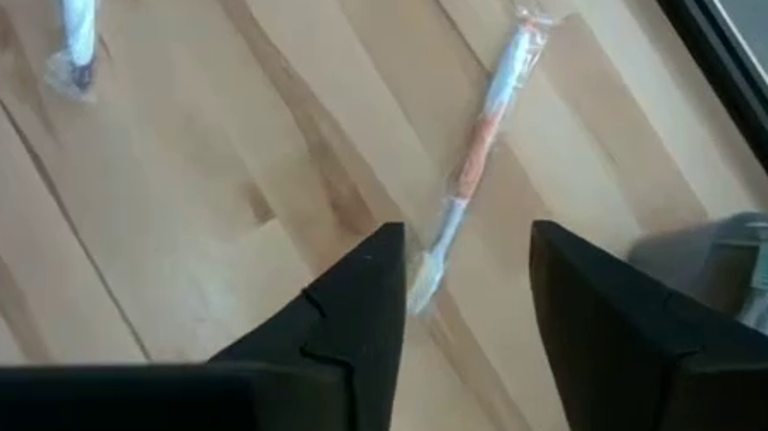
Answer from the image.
Question: Is the arm lined up on the single orange-and-white toothbrush at (x=480, y=151), give or take 0.03 m?
a: Yes
b: No
Answer: b

Question: What depth does the camera see the single orange-and-white toothbrush at (x=480, y=151) at?
a: 0.190 m
b: 0.115 m
c: 0.519 m
d: 0.314 m
Answer: d

